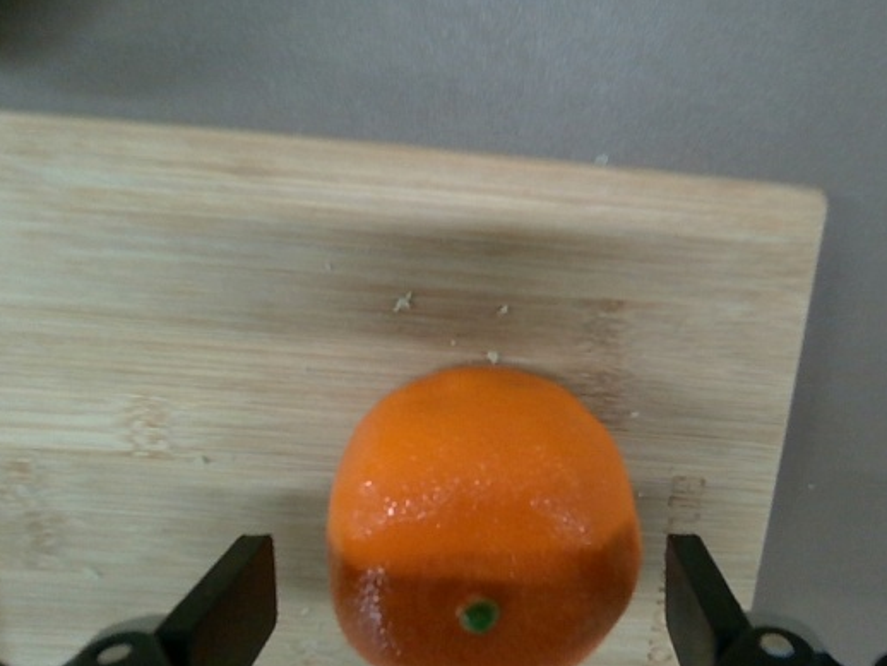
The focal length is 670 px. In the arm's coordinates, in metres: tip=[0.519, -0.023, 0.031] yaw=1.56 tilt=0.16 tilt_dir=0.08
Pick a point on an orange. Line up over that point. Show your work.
Orange: at (483, 538)
Going straight down, the gripper lands at: (472, 548)
Offset right in the image ~ 0.004 m
Offset up in the image ~ 0.022 m
Image right, in the arm's axes = (cos(yaw), sin(yaw)) = (cos(1.56), sin(1.56)) = (0.011, 1.000)
Image up, in the arm's axes = (-sin(yaw), cos(yaw)) = (-1.000, 0.011)
Move = offset right * image right + offset up * image up = 0.004 * (0.011, 1.000) + 0.022 * (-1.000, 0.011) = (-0.022, 0.004) m
Target = tip + move = (0.519, -0.023) + (-0.022, 0.004) = (0.497, -0.019) m
Distance to move = sqrt((-0.022)**2 + 0.004**2) = 0.022 m
Lined up already (within 0.02 m)? 0.022 >= 0.02, so no
